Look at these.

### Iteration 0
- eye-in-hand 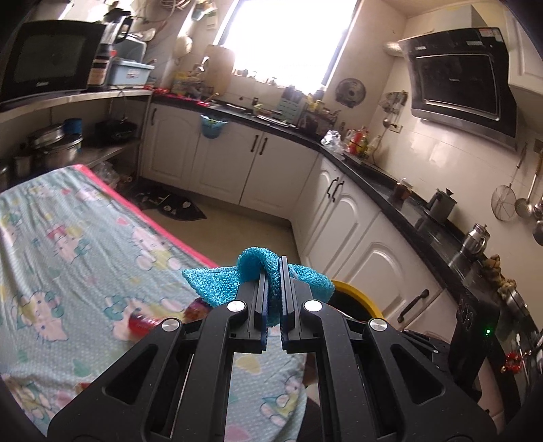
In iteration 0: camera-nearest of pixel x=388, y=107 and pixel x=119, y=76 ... Pixel x=119, y=76.

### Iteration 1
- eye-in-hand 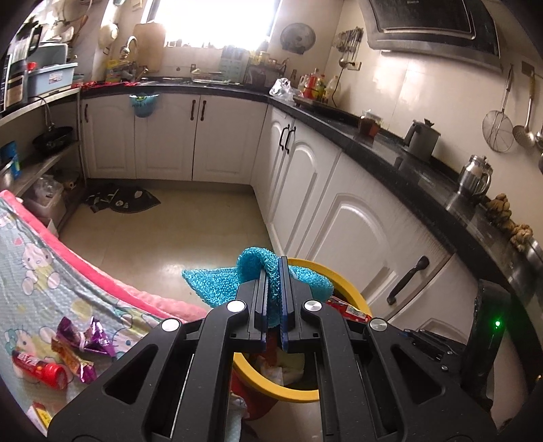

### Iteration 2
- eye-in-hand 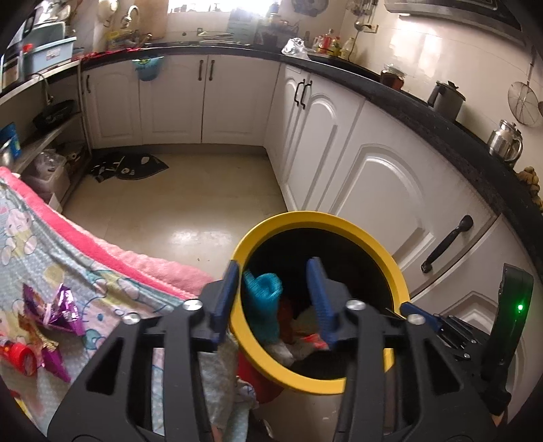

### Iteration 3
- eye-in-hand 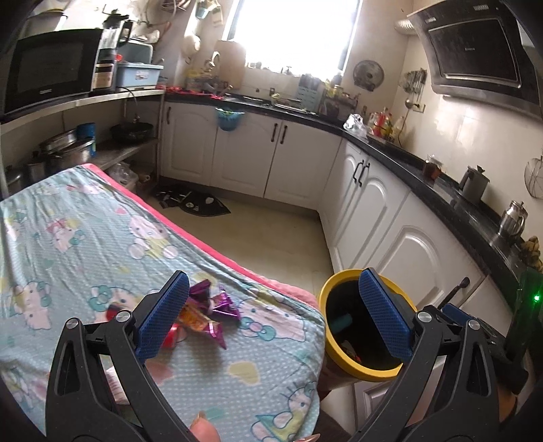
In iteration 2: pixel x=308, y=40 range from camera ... 46 inches.
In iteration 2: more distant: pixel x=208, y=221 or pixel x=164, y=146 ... Pixel x=164, y=146.
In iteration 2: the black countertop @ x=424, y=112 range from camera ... 9 inches.
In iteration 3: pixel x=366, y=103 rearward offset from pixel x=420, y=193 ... 41 inches.
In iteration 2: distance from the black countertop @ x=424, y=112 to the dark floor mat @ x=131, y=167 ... 56 inches.
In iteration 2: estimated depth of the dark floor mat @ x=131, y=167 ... 42 inches.
